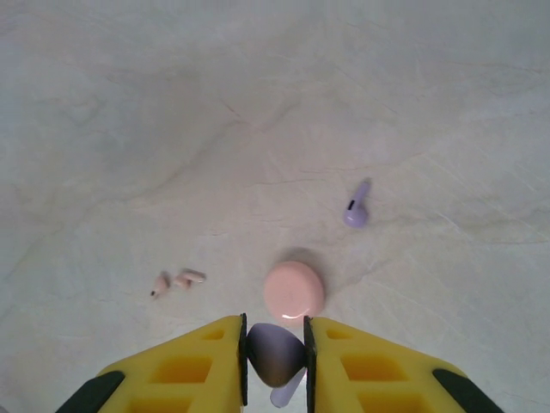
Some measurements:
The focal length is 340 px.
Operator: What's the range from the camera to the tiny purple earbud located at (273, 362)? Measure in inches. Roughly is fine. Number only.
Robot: 3
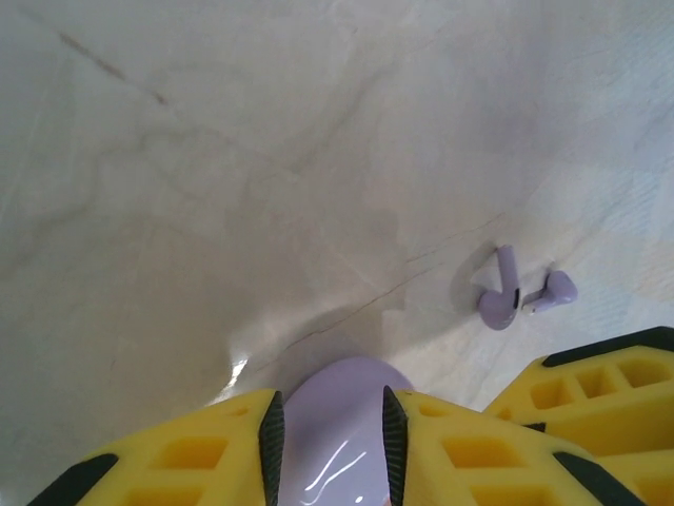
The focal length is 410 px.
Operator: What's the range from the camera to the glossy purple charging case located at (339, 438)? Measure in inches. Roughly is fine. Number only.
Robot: 4
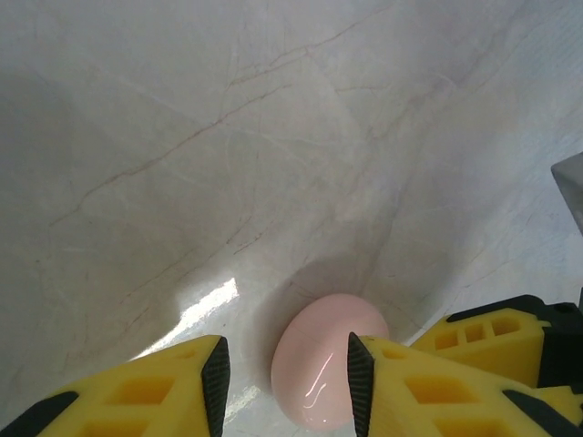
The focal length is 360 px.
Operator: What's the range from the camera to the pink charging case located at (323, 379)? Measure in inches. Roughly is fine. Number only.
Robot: 5
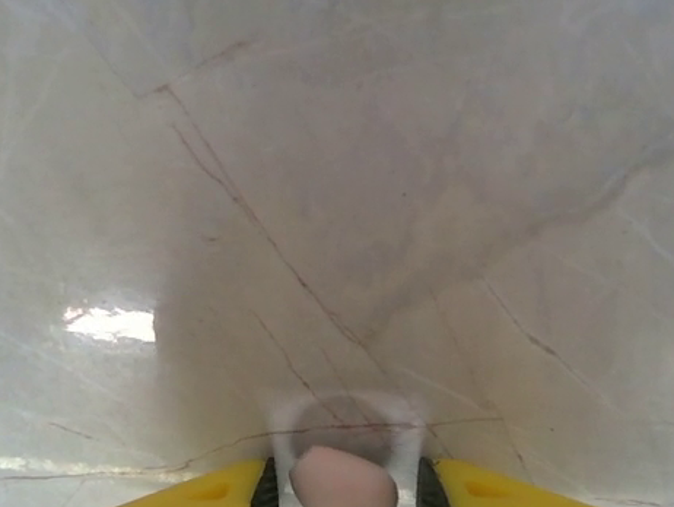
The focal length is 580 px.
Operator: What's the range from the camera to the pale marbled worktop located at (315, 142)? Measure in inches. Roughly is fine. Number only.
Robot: 3
